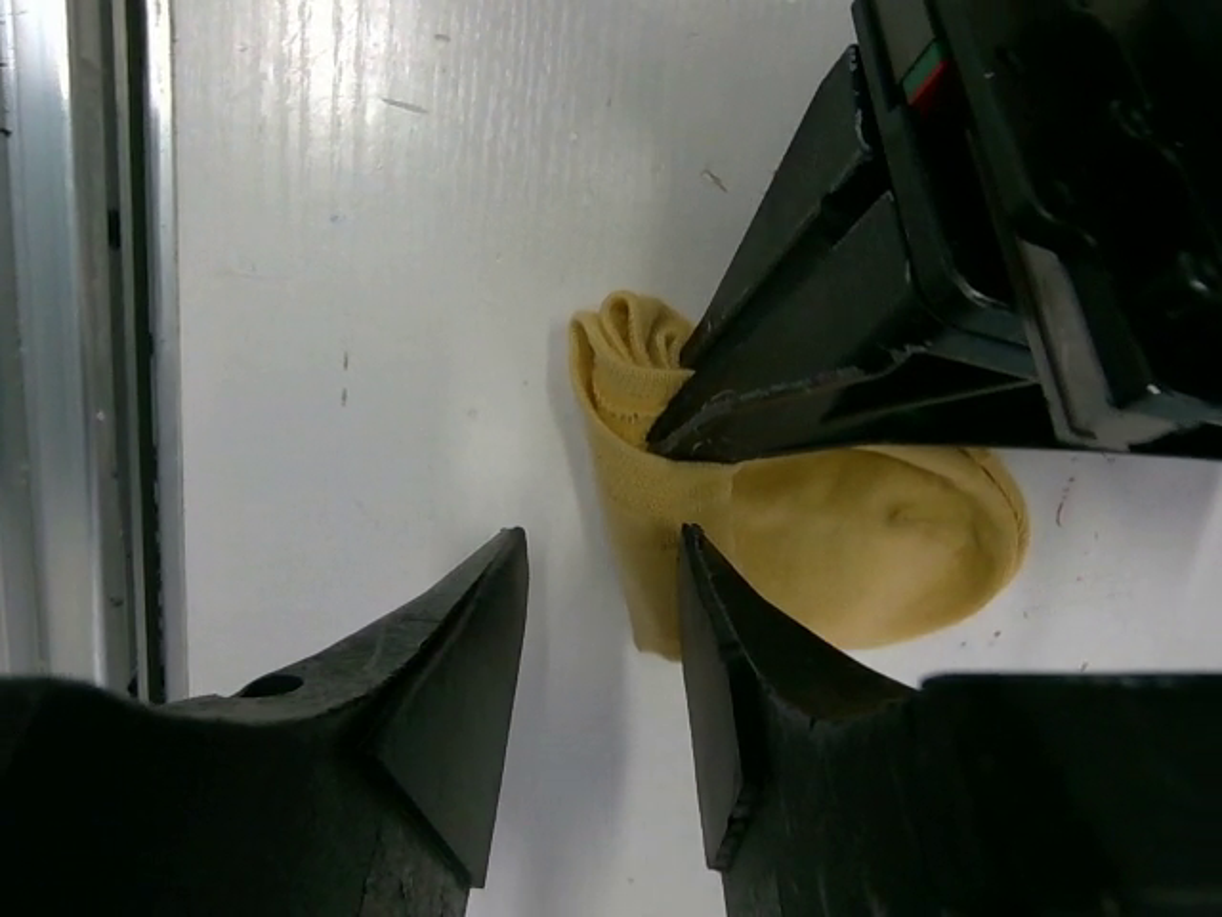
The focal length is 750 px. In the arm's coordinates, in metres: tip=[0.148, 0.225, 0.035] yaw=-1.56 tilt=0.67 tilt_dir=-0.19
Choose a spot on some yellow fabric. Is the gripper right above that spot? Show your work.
Yellow fabric: pixel (875, 545)
Where the gripper would land: (586, 508)
Error right in the picture: about 0.064 m
Error up in the picture: about -0.007 m
Picture right, in the arm's axes = (cos(yaw), sin(yaw)) = (cos(-1.56), sin(-1.56)) = (0.011, -1.000)
Picture up, in the arm's axes = (-sin(yaw), cos(yaw)) = (1.000, 0.011)
Move = error right * picture right + error up * picture up = 0.064 * (0.011, -1.000) + (-0.007) * (1.000, 0.011) = (-0.006, -0.064) m
Target = tip + move = (0.148, 0.225) + (-0.006, -0.064) = (0.142, 0.161) m
Distance to move = sqrt((-0.006)^2 + (-0.064)^2) = 0.064 m
Lined up (within 0.02 m)? 0.064 >= 0.02, so no
